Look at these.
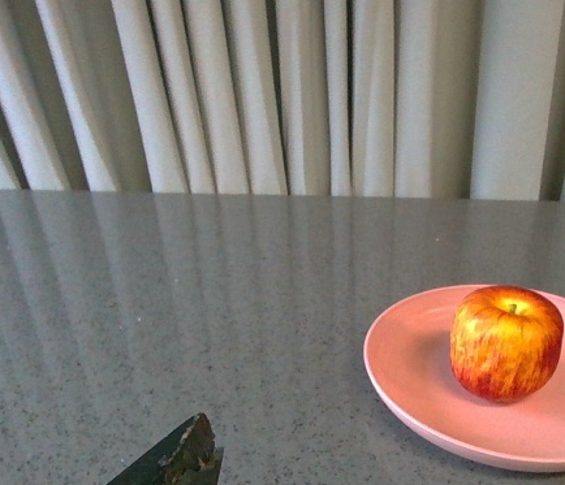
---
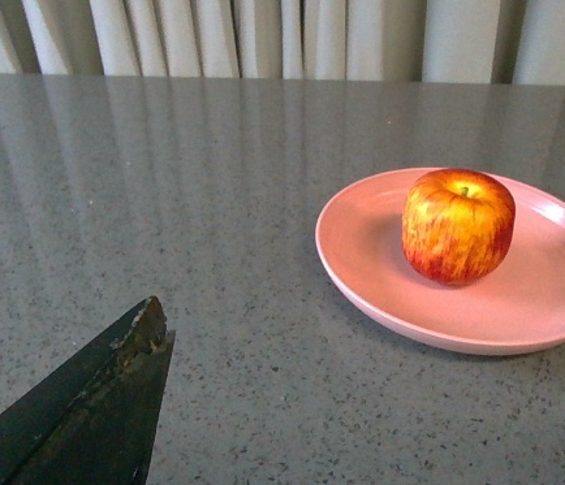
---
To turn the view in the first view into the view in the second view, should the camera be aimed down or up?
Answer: down
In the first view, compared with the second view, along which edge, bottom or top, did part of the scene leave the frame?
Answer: bottom
